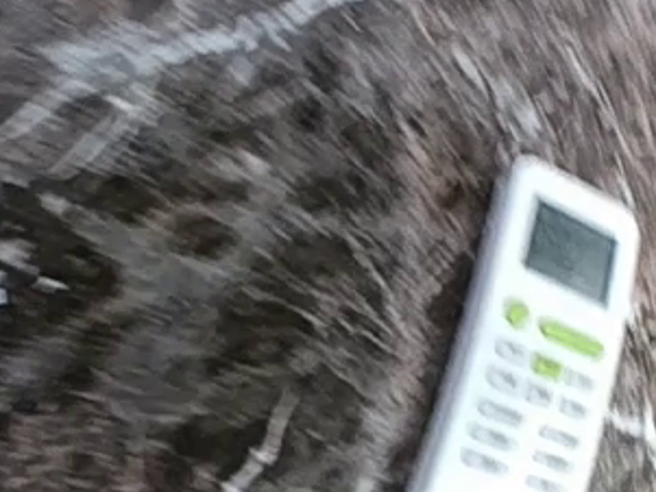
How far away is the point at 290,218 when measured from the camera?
236mm

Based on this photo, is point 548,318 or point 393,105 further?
point 393,105

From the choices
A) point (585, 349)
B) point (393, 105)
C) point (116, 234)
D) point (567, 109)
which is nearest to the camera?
point (116, 234)

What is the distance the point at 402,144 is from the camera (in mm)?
256

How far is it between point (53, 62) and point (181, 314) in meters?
0.093

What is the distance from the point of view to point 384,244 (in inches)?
9.56

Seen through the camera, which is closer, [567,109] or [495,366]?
[495,366]

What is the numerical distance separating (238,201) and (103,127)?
0.049 m

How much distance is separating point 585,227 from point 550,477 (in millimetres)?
84

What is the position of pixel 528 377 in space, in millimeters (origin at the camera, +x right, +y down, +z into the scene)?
(64, 41, 228)

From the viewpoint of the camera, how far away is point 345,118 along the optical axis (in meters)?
0.252

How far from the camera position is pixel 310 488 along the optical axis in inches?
8.42

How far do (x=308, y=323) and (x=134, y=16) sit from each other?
11.8cm

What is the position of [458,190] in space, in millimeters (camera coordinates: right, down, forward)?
(46, -19, 257)

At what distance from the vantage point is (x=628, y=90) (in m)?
0.299

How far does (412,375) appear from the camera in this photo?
0.765ft

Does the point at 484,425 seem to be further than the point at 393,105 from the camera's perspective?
No

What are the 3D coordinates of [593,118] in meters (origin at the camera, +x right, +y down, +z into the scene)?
(0.108, -0.049, 0.288)

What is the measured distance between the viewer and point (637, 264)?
274 millimetres

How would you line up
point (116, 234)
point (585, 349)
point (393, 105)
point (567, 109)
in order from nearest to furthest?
point (116, 234)
point (585, 349)
point (393, 105)
point (567, 109)

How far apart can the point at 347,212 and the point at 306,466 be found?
3.20 inches

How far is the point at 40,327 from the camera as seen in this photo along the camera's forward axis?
0.202 meters

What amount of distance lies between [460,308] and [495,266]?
0.019 m
